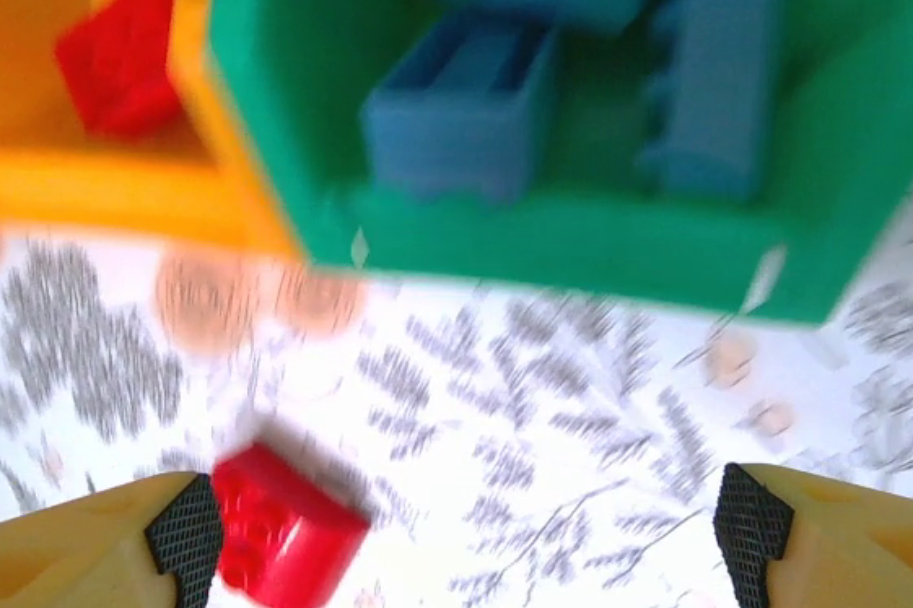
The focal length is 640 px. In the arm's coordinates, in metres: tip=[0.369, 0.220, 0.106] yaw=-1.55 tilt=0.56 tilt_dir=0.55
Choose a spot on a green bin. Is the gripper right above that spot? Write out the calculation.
Green bin: pixel (588, 247)
Where the gripper would land: (560, 393)
Offset right in the picture ≈ 0.014 m
Offset up in the picture ≈ 0.039 m
Picture right, in the arm's axes = (cos(yaw), sin(yaw)) = (cos(-1.55), sin(-1.55)) = (0.021, -1.000)
Picture up, in the arm's axes = (-sin(yaw), cos(yaw)) = (1.000, 0.021)
Move = offset right × picture right + offset up × picture up = 0.014 × (0.021, -1.000) + 0.039 × (1.000, 0.021) = (0.039, -0.013) m
Goal = tip + move = (0.369, 0.220) + (0.039, -0.013) = (0.408, 0.207) m
Length of the move = √(0.039² + (-0.013)²) = 0.041 m
Lined up (within 0.02 m)? 0.041 ≥ 0.02, so no
